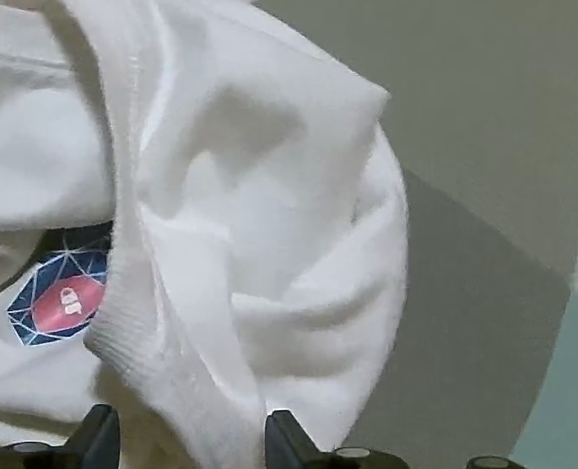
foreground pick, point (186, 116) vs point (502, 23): point (186, 116)
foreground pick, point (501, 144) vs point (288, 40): point (288, 40)
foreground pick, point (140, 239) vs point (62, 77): point (140, 239)
